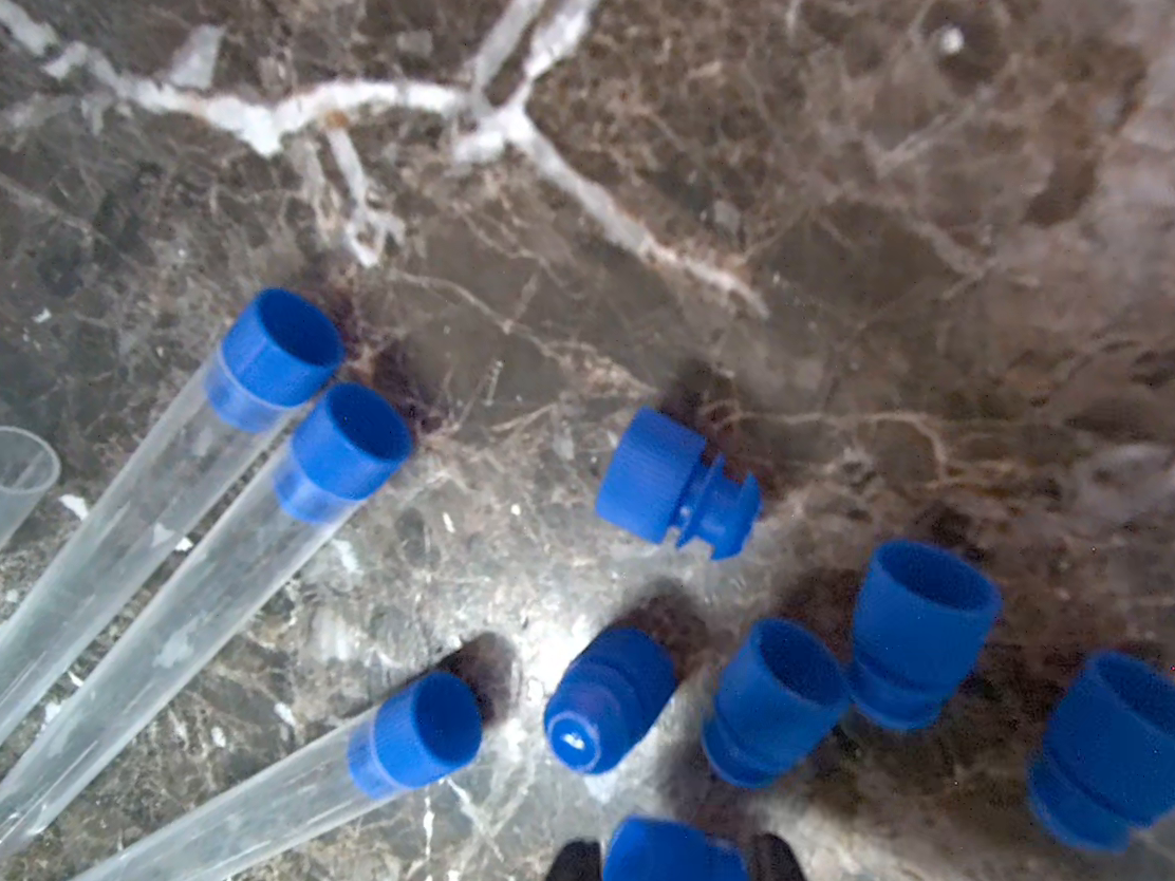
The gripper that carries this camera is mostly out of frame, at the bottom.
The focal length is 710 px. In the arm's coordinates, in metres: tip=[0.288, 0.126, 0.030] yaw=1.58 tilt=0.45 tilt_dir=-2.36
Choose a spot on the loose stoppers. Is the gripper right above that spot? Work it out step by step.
Loose stoppers: at (769, 699)
Going straight down, the gripper lands at: (689, 824)
Error right in the picture ≈ 0.012 m
Error up in the picture ≈ 0.023 m
Picture right, in the arm's axes = (cos(yaw), sin(yaw)) = (cos(1.58), sin(1.58)) = (-0.009, 1.000)
Picture up, in the arm's axes = (-sin(yaw), cos(yaw)) = (-1.000, -0.009)
Move = error right · picture right + error up · picture up = 0.012 · (-0.009, 1.000) + 0.023 · (-1.000, -0.009) = (-0.023, 0.012) m
New position = tip + move = (0.288, 0.126) + (-0.023, 0.012) = (0.265, 0.138) m
Length of the move = √((-0.023)² + 0.012²) = 0.026 m
Lined up (within 0.02 m)? 0.026 ≥ 0.02, so no
